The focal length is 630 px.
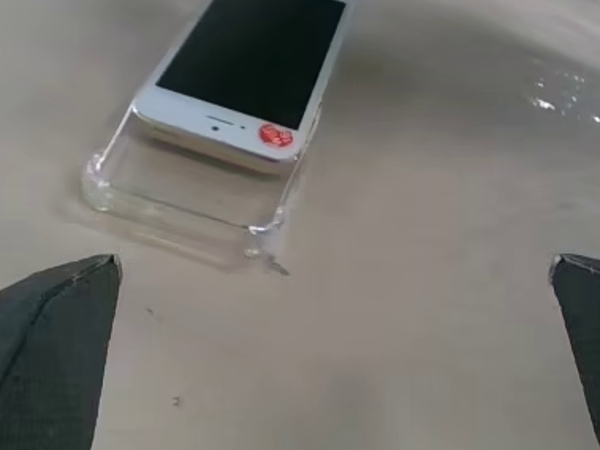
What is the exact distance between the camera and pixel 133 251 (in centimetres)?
15.7

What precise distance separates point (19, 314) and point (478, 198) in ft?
0.54

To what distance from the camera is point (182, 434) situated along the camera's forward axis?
0.393 ft

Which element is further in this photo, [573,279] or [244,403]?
[244,403]

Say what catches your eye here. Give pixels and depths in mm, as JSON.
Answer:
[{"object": "case", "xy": [178, 194], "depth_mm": 173}, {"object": "phone", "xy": [250, 45], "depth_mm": 223}]

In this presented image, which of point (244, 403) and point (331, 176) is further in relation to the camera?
point (331, 176)

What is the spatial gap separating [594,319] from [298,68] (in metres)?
0.15

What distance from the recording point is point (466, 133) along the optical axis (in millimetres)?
229

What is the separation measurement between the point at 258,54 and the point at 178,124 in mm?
52

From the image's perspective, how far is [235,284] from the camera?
15.6cm

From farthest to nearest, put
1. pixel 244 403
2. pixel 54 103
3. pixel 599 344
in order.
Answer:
pixel 54 103, pixel 244 403, pixel 599 344

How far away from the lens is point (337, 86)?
0.23m

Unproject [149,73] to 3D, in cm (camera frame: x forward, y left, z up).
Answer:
(21.0, 5.1, 5.1)

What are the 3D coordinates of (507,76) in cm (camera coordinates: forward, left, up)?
(27.0, -8.8, 6.3)

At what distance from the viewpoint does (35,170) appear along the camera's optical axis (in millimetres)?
168

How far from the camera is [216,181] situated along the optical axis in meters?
0.18

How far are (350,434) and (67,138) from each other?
0.12m

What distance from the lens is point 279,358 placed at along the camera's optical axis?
141 mm
